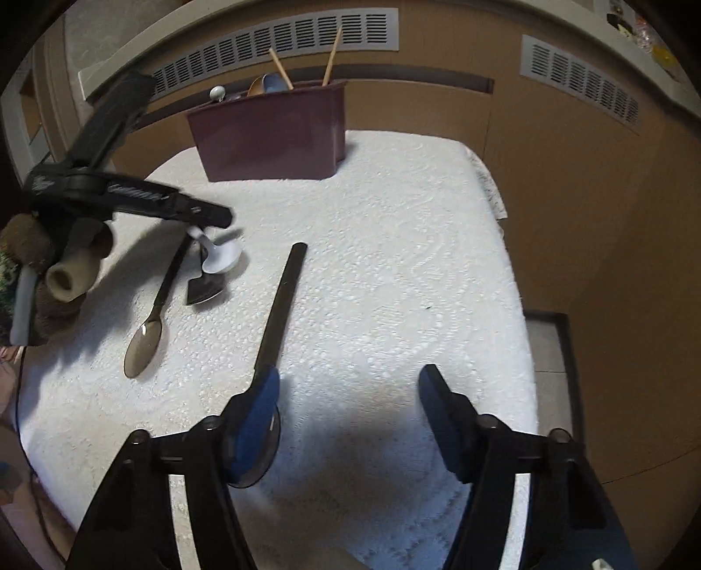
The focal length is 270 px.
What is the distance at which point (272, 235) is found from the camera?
219 mm

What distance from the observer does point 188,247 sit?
21.7 centimetres

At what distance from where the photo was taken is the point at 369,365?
0.477 ft

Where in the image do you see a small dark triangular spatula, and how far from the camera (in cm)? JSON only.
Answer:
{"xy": [202, 292], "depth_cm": 17.5}

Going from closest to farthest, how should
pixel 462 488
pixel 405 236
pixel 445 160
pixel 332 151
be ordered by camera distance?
pixel 462 488, pixel 405 236, pixel 332 151, pixel 445 160

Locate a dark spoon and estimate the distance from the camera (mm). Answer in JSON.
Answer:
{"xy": [149, 333], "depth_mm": 157}

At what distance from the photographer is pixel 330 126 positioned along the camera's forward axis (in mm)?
230

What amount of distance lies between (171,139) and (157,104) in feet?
0.334

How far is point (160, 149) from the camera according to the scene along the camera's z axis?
1.510 ft

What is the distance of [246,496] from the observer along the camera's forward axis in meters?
0.101

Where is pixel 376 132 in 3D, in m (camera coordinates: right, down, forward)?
(0.044, -0.271, 0.383)

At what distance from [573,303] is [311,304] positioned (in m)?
0.797

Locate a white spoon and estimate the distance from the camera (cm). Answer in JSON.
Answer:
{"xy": [224, 257], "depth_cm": 19.0}

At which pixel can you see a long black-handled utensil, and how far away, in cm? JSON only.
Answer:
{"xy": [281, 303], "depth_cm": 17.0}

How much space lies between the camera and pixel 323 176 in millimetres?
273

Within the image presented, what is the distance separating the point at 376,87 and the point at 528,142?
10.75 inches

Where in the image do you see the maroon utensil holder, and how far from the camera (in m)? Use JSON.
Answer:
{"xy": [272, 132], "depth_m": 0.235}

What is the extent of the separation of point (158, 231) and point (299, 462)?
10.98 inches

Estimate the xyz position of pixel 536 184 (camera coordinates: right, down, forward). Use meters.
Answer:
(0.352, -0.212, 0.386)

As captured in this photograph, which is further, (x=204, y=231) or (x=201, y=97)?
(x=201, y=97)

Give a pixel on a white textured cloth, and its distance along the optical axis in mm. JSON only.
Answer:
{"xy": [394, 263], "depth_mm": 192}

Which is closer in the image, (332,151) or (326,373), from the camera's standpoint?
(326,373)

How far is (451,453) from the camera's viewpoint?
0.242ft
